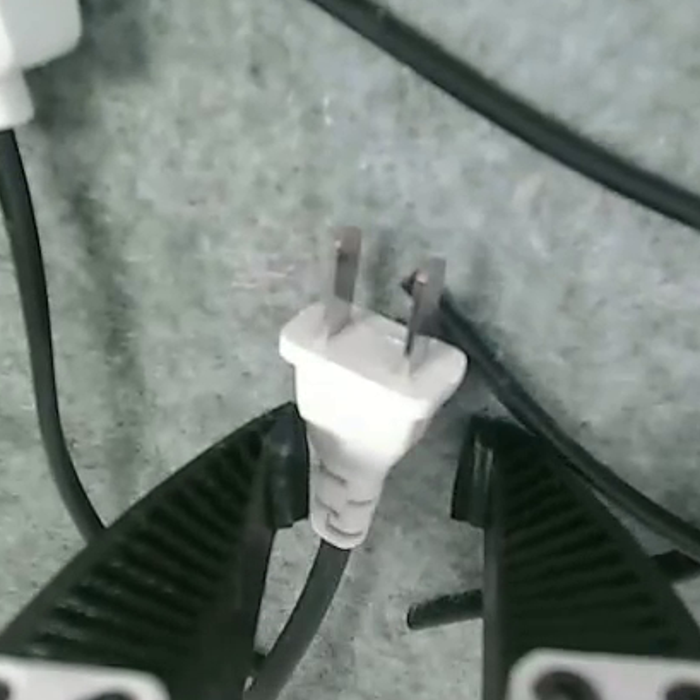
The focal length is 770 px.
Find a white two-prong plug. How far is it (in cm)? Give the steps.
Position in the image: (373, 377)
Opposite edges: (280, 340), (426, 426)
Apparent size = sqrt((426 - 280)^2 + (426 - 340)^2) = 169 px
Actual size ≈ 2.4 cm
Depth = focal length * actual size / apparent size = 770 * 2.4 / 169 = 10.9 cm
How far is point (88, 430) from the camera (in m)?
0.140
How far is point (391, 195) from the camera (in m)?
0.105
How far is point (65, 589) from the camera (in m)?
0.085
